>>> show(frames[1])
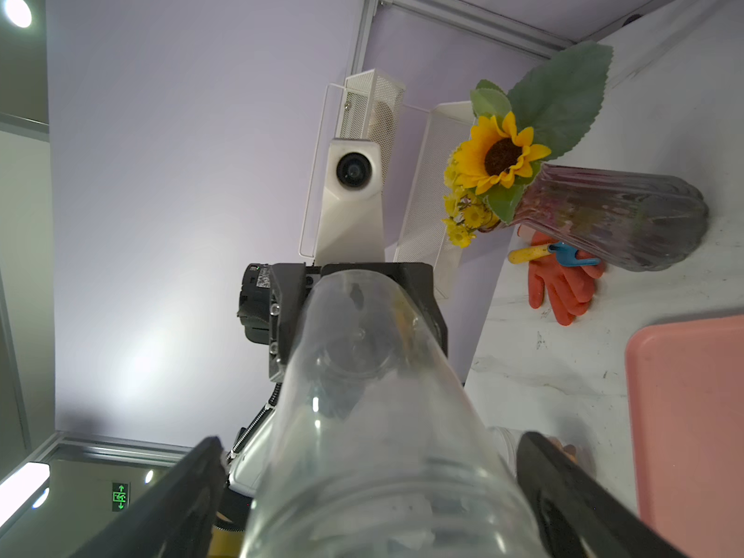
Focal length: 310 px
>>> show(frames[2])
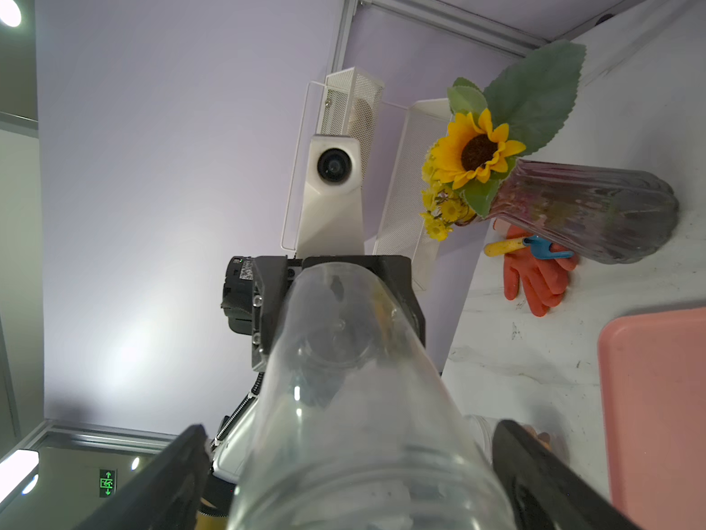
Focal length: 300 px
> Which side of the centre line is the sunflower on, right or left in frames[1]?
right
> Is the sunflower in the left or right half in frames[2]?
right
